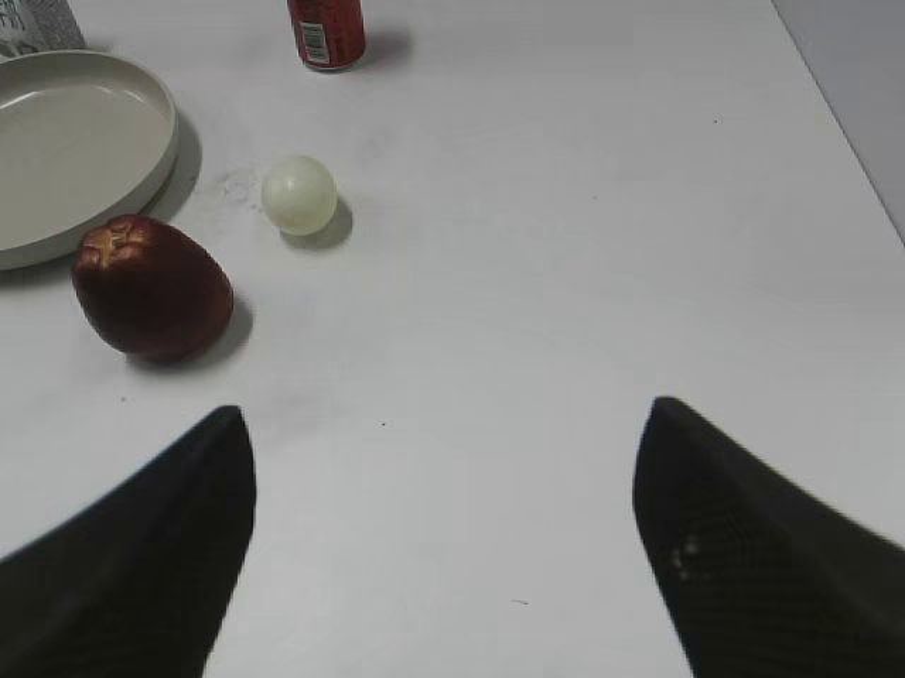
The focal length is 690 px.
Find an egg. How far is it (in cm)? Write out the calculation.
Position in the image: (300, 195)
Edge pixels: (281, 160), (317, 232)
Size in pixels = √((317 − 281)² + (232 − 160)²) = 80 px
Actual size ≈ 4.7 cm
Distance from the camera = focal length × actual size / size in pixels = 690 × 4.7 / 80 = 40.5 cm
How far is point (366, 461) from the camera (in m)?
0.35
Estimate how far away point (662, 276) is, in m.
0.41
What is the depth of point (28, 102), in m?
0.54
